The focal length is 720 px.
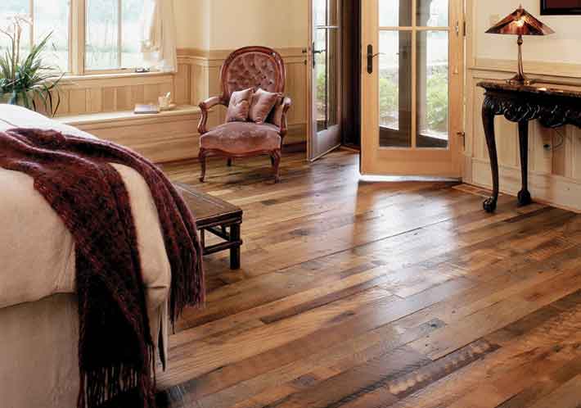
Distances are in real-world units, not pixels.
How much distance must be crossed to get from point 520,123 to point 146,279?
3.22 m

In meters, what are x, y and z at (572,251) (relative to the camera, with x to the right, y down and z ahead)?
(1.50, 0.25, 3.85)

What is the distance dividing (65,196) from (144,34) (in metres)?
4.61

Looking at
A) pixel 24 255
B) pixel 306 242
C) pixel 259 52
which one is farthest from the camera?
pixel 259 52

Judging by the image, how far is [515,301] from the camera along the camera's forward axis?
10.4ft

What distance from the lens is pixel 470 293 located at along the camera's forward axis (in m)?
3.28

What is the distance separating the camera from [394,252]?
385 cm

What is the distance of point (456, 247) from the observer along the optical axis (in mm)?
3920

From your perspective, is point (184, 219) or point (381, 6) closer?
point (184, 219)

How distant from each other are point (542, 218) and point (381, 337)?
208 cm

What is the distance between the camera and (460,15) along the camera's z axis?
518cm

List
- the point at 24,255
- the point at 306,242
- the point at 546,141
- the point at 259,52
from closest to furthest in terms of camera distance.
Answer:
1. the point at 24,255
2. the point at 306,242
3. the point at 546,141
4. the point at 259,52

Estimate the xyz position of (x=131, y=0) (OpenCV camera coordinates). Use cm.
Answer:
(-139, -178, 633)

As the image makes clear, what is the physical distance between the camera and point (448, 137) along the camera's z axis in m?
5.42

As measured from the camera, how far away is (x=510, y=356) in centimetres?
266

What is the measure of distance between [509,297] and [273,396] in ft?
4.43

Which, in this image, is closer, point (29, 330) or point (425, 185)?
point (29, 330)

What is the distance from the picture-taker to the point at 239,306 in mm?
3143

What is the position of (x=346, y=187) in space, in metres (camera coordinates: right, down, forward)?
(0.41, -0.12, 5.32)

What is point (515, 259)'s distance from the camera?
3732mm

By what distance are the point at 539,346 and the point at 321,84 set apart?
13.3ft

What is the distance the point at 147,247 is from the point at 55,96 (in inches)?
170

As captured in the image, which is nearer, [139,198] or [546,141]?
[139,198]
